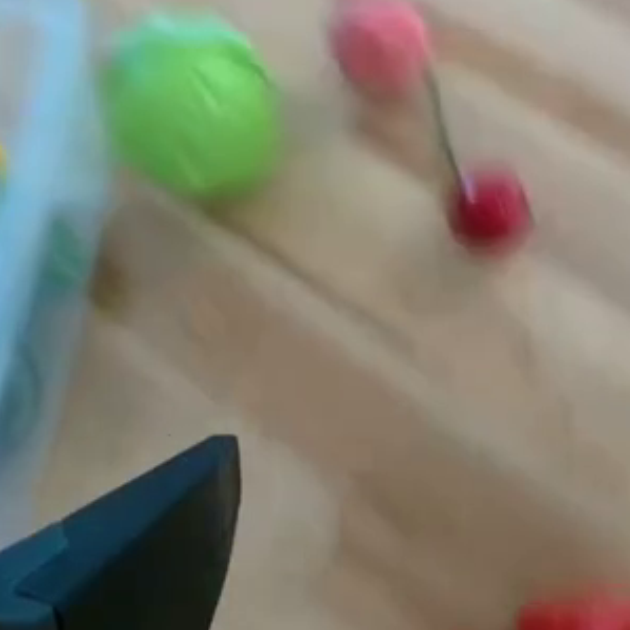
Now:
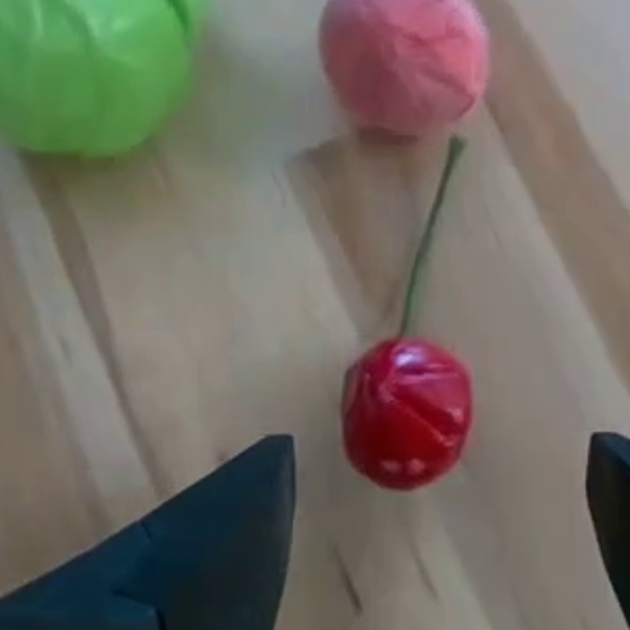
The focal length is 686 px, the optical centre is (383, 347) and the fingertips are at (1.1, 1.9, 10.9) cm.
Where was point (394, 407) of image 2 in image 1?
[481, 201]
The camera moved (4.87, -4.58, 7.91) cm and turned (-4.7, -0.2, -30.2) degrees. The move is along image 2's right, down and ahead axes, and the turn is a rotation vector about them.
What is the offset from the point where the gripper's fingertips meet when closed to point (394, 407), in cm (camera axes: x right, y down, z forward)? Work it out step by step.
In image 1: (481, 201)
Lens distortion: small
Without the rotation = (481, 201) rotated by (4.7, 0.2, 30.2) degrees = (561, 215)
Parallax in y = 215 - 407 = -192 px
Pixels from centre = 215 - 347 = -132 px
Depth = (focal length * move down - pixels from centre * move ahead) / parallax = (686 * (-4.58) - (-132) * 7.91) / (-192) = (-3141.88 - (-1044.12)) / (-192) = -2097.76 / (-192) = 10.9 cm
Right of the camera = (x - centre x) * depth / focal length = (394 - 383) * 10.9 / 686 = 0.2 cm
Down from the camera = (y - centre y) * depth / focal length = (407 - 347) * 10.9 / 686 = 1.0 cm
From the fingertips = (right, down, depth) - fingertips = (0.2, 1.0, 10.9) - (1.1, 1.9, 10.9) = (-0.9, -0.9, 0.0) cm
If I closed now, would that point be between the fingertips? yes
